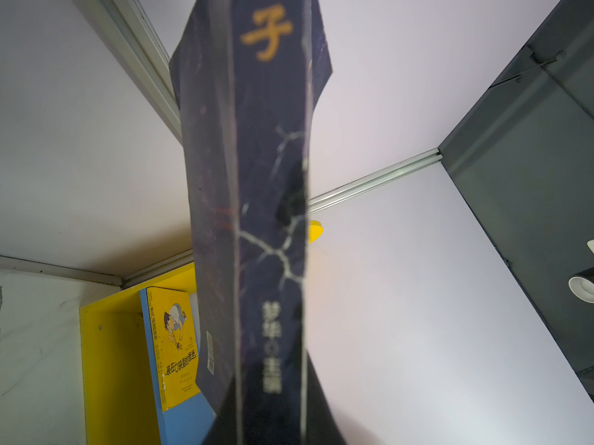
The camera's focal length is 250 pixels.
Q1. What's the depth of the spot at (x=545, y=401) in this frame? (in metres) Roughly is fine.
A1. Approximately 0.59 metres.

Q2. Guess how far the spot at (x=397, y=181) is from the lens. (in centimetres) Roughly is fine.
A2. It's 74 centimetres away.

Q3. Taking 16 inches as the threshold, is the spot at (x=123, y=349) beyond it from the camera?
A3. Yes

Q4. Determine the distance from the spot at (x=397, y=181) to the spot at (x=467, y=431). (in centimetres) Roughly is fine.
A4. 56 centimetres

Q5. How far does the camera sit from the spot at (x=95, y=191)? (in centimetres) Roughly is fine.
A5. That's 35 centimetres.

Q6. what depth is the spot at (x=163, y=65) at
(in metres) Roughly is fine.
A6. Maybe 0.21 metres.

